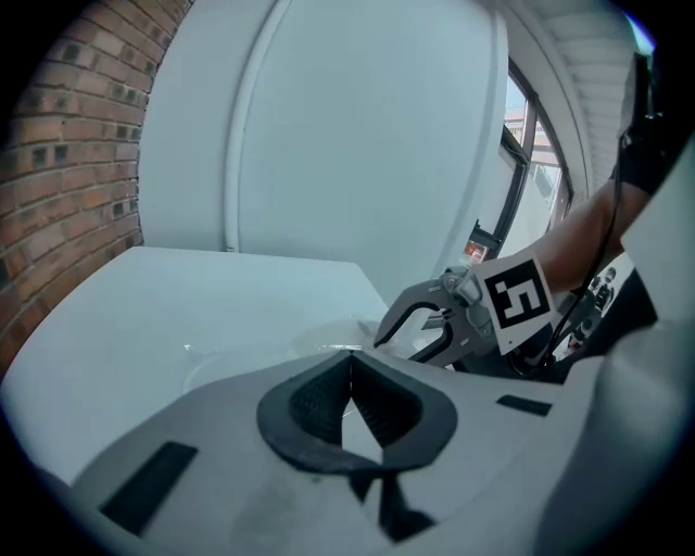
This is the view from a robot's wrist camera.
In terms of distance from the camera, does the point at (313, 251) exceed the point at (224, 264)? (yes/no) Yes
Does the point at (283, 350) fall at a range of less than 51 cm from the camera? (yes/no) Yes
Measure the point at (497, 224) to the point at (224, 264), straight line. About 199.4 cm
Depth to the point at (497, 287), please. About 12.0 cm
